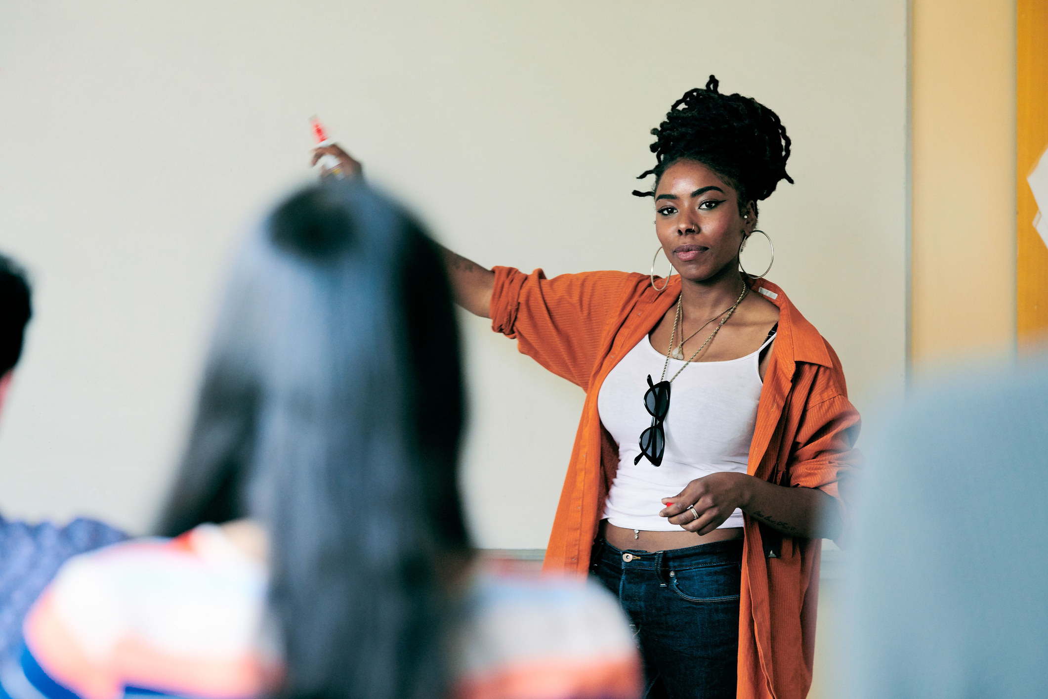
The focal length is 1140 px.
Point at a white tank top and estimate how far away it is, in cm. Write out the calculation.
Pixel: (687, 425)
Endpoints: (611, 522), (773, 335)
Apparent size = √((773 − 611)² + (522 − 335)²) = 247 px
Actual size ≈ 39.7 cm
Depth = focal length × actual size ÷ apparent size = 1140 × 39.7 ÷ 247 = 183.2 cm
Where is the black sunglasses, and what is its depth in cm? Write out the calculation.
Pixel: (657, 420)
Endpoints: (651, 461), (659, 381)
Apparent size = √((659 − 651)² + (461 − 381)²) = 80 px
Actual size ≈ 12.9 cm
Depth = focal length × actual size ÷ apparent size = 1140 × 12.9 ÷ 80 = 183.8 cm
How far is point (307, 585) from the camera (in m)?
1.028
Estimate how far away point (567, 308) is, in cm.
204.5
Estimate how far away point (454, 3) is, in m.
2.365
